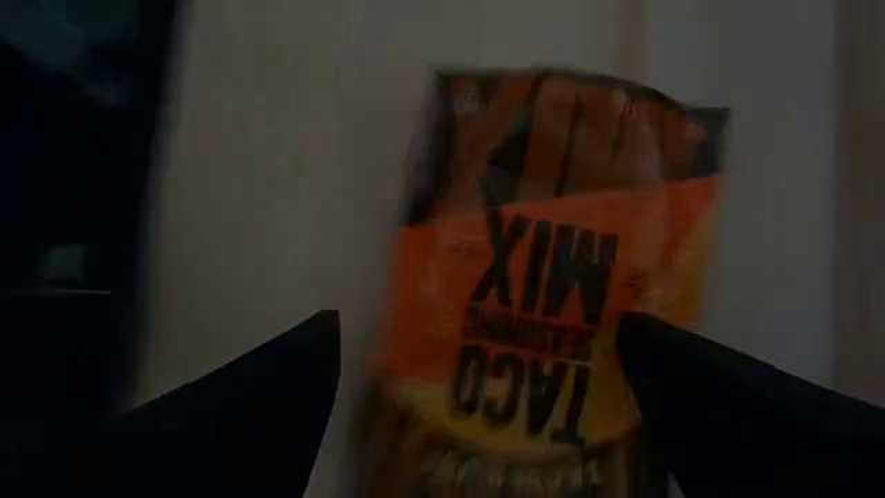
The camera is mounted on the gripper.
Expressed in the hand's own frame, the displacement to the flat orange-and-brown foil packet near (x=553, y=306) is 0.016 m to the right, 0.004 m up and 0.002 m forward.
